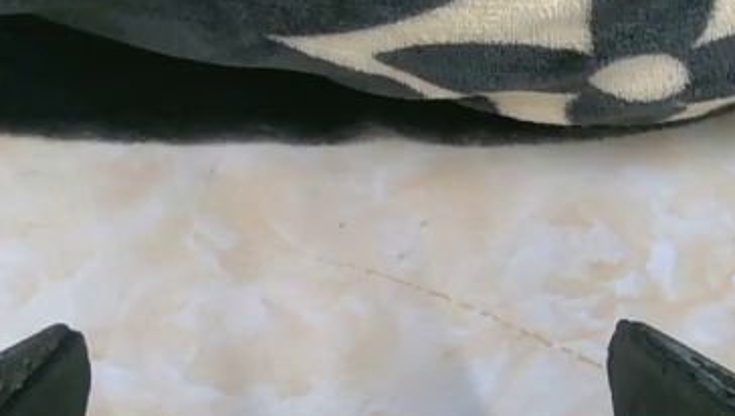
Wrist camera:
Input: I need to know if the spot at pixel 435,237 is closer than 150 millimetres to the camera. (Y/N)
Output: N
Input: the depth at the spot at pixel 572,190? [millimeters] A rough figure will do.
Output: 258 millimetres
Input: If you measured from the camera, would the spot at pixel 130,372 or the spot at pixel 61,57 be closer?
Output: the spot at pixel 130,372
